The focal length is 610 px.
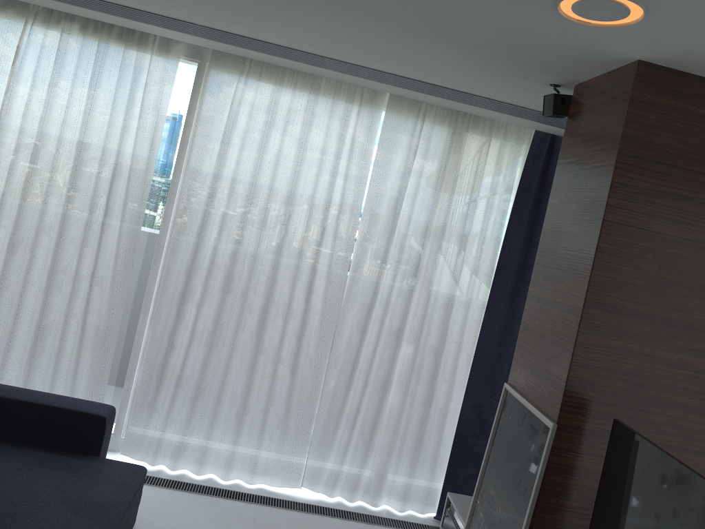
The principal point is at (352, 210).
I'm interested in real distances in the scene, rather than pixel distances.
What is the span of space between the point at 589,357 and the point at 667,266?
0.44 m

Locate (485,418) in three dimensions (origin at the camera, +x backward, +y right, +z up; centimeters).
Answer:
(-386, 85, -132)

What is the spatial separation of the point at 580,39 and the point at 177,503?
3.09m

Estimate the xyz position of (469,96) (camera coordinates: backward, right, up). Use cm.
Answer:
(-333, 64, 62)

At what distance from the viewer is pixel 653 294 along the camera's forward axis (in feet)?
7.26

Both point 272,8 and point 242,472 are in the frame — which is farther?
point 242,472

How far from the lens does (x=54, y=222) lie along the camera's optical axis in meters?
3.71

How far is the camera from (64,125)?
12.0 feet

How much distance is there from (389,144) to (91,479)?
7.91 feet

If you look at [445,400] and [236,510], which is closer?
[236,510]

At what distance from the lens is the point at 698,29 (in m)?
1.83

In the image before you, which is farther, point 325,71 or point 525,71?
point 325,71

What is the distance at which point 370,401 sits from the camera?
3860mm

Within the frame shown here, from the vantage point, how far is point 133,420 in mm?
3688

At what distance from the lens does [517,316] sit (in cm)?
386

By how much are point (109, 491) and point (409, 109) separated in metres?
2.63

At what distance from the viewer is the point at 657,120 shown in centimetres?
220

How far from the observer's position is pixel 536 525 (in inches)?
86.1

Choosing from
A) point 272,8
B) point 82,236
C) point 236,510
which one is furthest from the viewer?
point 82,236

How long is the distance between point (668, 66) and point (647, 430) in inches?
52.1

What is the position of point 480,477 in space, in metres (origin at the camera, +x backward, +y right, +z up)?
(-2.65, 0.56, -1.17)

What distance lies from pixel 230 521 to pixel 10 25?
312cm

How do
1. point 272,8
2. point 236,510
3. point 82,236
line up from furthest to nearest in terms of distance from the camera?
point 82,236, point 236,510, point 272,8
